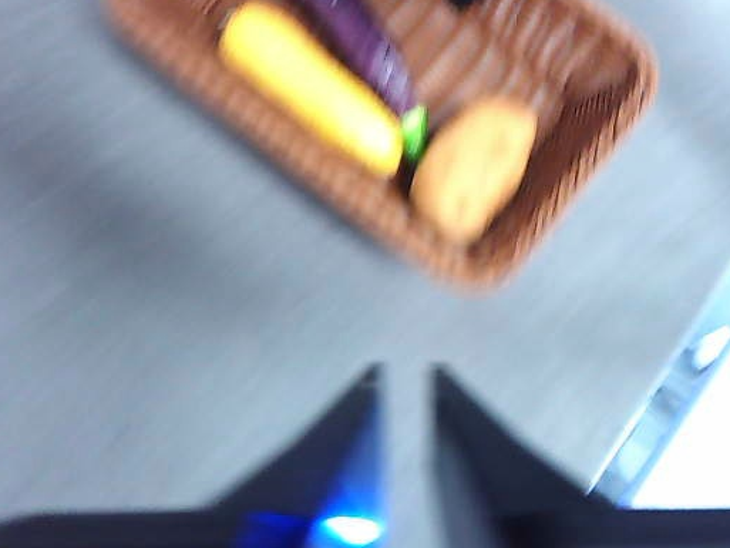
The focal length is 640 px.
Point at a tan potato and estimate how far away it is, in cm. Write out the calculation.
Pixel: (473, 170)
Edge pixels: (436, 135), (514, 194)
Size in the image = sqrt((514 - 436)**2 + (194 - 135)**2) = 98 px
True size ~ 7.2 cm
Depth = focal length * true size / size in the image = 640 * 7.2 / 98 = 47.0 cm
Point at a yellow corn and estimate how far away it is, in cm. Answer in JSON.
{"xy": [303, 83], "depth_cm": 45.0}
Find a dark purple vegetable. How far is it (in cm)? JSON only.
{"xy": [346, 26], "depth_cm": 47.0}
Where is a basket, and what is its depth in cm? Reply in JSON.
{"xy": [152, 26], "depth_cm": 44.1}
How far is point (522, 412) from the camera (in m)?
0.457
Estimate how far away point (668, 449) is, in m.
0.487
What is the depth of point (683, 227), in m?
0.539
